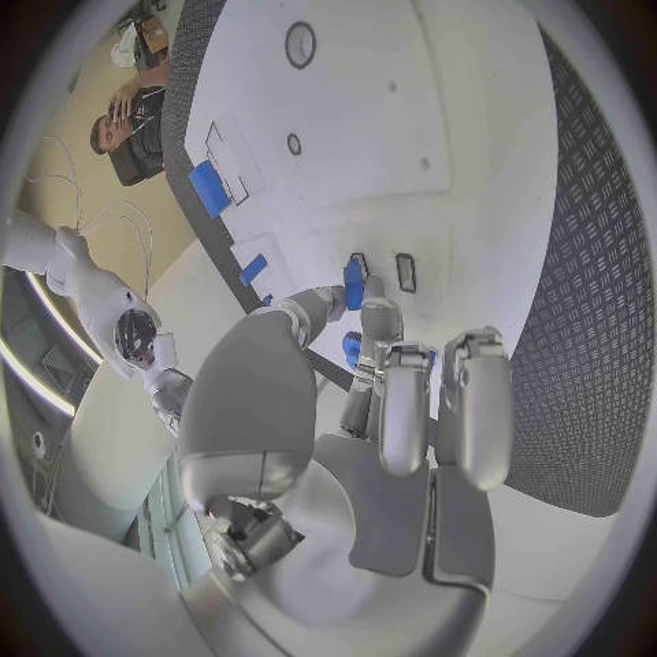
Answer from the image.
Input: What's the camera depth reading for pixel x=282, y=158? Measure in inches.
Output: Roughly 4.2 in from the viewpoint.
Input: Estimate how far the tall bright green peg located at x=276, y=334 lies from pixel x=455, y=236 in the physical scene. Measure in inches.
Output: This image doesn't seem to have a tall bright green peg in it.
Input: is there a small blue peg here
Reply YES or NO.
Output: YES
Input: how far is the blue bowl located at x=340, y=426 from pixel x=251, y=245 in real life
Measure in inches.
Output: I can't tell, because I don't see any blue bowl.
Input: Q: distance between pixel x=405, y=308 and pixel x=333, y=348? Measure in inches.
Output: About 7.1 in apart.
